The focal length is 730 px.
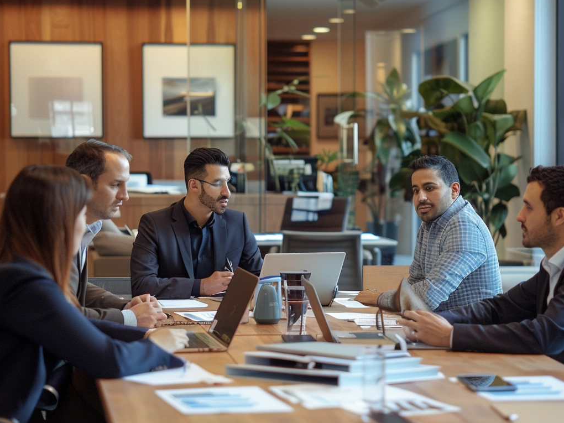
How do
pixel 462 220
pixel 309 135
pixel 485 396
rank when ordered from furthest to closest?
pixel 309 135, pixel 462 220, pixel 485 396

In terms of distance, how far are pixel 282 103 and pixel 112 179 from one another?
8.46 metres

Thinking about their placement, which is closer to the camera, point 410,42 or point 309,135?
point 410,42

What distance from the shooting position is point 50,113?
8.53 metres

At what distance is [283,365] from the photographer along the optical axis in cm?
177

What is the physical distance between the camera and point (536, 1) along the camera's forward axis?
20.2ft

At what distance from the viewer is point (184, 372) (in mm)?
1821

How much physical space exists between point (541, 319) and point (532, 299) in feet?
1.39

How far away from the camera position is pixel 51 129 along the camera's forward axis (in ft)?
28.0

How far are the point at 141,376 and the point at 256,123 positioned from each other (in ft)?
16.3

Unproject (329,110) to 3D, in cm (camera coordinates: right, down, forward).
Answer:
(75, -157, 1145)

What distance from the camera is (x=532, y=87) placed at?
618 cm

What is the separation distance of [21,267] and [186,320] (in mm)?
934

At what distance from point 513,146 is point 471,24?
145cm

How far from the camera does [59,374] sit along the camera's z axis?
86.4 inches

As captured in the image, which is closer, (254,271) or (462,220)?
(462,220)

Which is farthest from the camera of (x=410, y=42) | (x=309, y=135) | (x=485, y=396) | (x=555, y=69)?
(x=309, y=135)

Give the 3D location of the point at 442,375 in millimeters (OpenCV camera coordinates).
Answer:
(390, 397, 1775)

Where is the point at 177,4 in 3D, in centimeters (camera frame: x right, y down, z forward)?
(-123, -245, 869)

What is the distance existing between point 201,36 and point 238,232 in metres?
3.56

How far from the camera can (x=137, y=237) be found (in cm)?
342

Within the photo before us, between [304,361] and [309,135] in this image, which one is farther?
[309,135]

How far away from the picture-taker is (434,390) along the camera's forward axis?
163 cm
